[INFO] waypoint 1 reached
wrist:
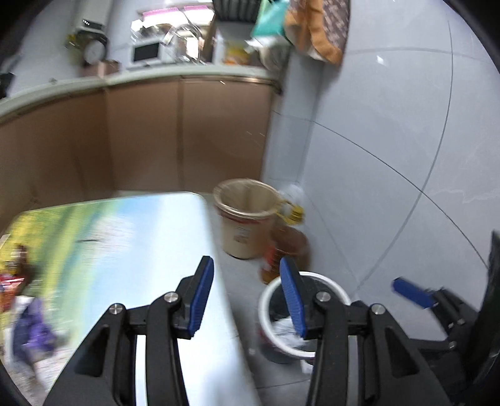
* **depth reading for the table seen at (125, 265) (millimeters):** 235
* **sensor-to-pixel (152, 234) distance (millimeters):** 295
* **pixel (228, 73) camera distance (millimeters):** 721
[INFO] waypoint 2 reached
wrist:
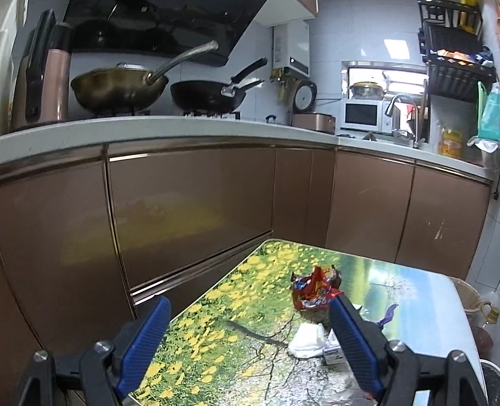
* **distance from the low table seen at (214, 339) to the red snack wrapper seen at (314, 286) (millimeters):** 199
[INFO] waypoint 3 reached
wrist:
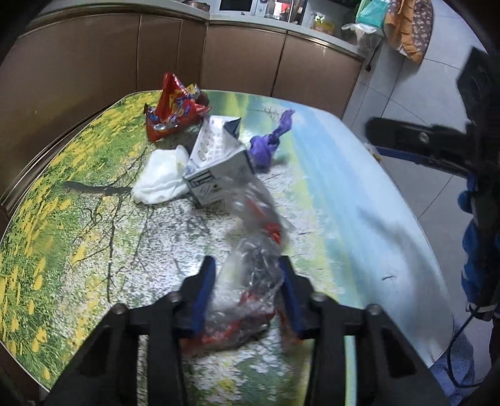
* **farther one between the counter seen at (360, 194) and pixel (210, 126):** counter seen at (360, 194)
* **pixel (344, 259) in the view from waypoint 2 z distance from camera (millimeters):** 614
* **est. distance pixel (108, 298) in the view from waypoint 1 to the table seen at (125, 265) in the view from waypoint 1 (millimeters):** 59
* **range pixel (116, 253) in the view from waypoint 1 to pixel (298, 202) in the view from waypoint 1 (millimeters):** 779
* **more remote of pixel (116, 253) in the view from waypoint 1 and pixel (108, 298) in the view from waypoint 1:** pixel (116, 253) in the view from waypoint 1
